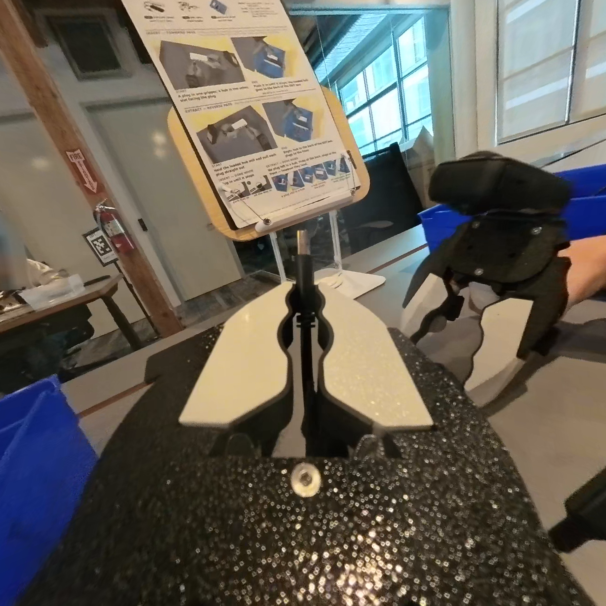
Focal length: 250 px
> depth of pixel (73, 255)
2.99 metres
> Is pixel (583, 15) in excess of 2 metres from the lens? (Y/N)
Y
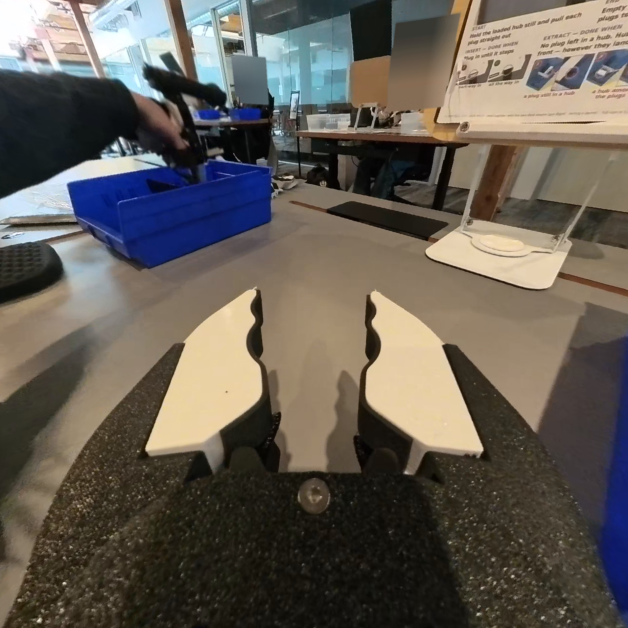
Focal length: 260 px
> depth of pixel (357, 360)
0.25 metres
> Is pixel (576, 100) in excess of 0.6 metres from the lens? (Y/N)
N
